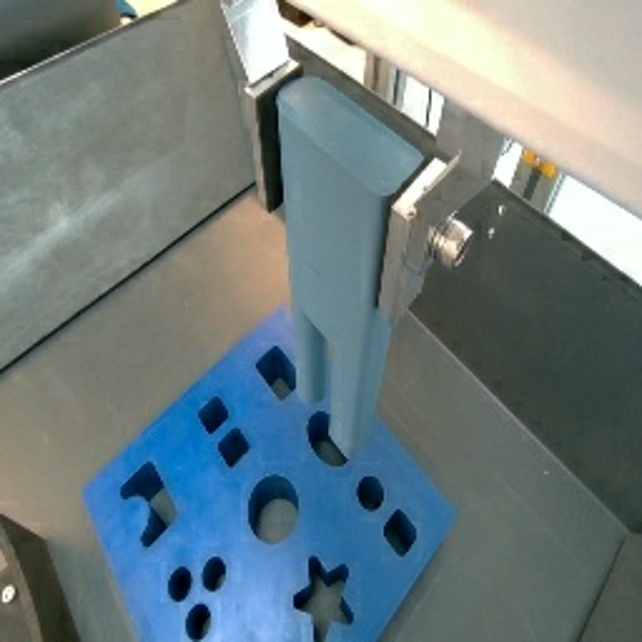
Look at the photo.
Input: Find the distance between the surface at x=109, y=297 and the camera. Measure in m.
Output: 0.494
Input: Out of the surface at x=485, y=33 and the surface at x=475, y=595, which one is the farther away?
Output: surface at x=475, y=595
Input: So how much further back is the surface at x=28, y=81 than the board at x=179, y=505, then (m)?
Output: 0.104
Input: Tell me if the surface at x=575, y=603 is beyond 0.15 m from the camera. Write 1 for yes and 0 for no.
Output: 1
